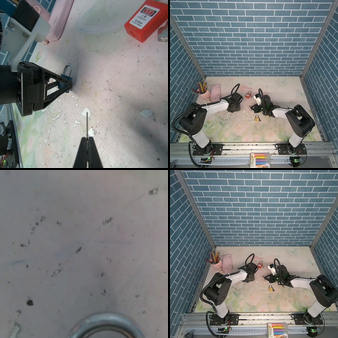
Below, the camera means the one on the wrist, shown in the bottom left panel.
The photo places the surface at (158,254) at a depth of 10.1 cm.
The surface at (105,271) is at a depth of 10.3 cm.
In camera coordinates, the surface at (74,289) has a depth of 10.5 cm.
